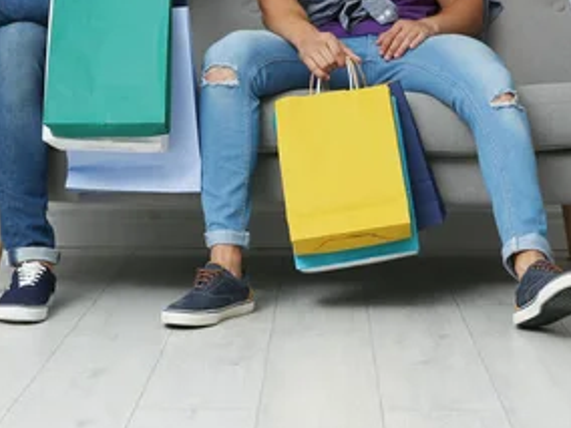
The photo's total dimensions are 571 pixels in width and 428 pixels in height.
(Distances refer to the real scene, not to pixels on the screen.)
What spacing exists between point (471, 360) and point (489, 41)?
3.44ft

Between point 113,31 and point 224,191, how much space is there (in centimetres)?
34

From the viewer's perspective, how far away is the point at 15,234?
8.12ft

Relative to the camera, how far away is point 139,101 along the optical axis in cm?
234

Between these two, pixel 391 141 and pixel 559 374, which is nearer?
pixel 559 374

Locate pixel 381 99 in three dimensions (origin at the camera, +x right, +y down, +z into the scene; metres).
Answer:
(0.17, -0.20, 2.34)

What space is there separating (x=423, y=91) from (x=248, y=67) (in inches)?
13.0

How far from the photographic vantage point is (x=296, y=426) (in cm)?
173

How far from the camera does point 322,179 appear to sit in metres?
2.32

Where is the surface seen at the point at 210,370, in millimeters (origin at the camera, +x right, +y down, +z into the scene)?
(-114, 237, 2016)

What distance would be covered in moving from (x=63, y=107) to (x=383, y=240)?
600 millimetres

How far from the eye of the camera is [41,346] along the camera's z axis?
2.19 meters

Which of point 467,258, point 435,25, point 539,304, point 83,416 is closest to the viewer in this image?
point 83,416

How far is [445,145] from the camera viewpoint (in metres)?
2.43

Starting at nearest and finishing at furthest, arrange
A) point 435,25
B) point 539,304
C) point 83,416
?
point 83,416 < point 539,304 < point 435,25

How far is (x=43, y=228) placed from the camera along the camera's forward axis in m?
2.50

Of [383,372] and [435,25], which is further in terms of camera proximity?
[435,25]

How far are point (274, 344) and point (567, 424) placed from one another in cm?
61

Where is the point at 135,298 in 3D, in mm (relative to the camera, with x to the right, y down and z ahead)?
(-289, 163, 2595)

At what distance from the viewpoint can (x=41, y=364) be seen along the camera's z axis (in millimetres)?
2071

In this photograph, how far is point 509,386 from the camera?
75.1 inches

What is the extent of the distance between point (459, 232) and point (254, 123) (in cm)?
90

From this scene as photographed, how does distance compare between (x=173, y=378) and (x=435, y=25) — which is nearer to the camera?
(x=173, y=378)
